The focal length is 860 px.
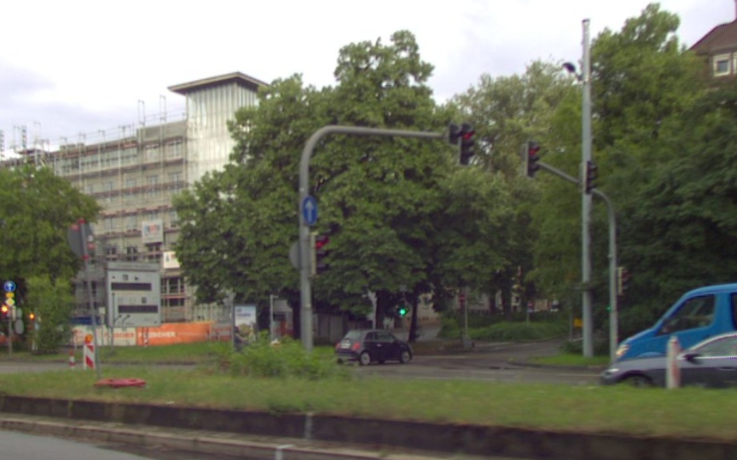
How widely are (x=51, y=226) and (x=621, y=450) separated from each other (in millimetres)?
62853

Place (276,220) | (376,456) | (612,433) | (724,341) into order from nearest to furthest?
(612,433) < (376,456) < (724,341) < (276,220)

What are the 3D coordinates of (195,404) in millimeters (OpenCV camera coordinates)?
(-2643, 2578, 12674)

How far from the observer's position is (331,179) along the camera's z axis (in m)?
57.6

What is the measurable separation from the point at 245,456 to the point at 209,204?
4102 cm

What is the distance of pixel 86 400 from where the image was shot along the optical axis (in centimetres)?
1384

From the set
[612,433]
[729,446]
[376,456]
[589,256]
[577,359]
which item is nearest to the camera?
[729,446]

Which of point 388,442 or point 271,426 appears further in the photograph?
point 271,426

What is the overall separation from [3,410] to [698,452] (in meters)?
11.5

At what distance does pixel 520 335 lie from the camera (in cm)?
6569

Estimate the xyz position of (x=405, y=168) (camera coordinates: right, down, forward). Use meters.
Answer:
(1.89, -3.21, 48.51)

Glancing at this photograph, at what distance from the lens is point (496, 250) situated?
167ft

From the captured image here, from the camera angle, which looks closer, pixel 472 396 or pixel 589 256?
pixel 472 396

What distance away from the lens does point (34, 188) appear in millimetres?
61837

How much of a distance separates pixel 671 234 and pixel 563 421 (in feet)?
78.4

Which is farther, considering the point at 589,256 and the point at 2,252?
the point at 2,252

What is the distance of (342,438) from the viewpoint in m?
10.2

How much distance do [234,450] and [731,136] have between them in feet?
74.5

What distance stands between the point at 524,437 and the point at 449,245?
131 ft

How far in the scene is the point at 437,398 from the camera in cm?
1330

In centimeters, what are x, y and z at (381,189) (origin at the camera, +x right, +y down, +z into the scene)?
(68, -234, 5225)

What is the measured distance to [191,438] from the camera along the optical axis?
38.0 ft

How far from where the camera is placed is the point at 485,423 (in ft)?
32.0
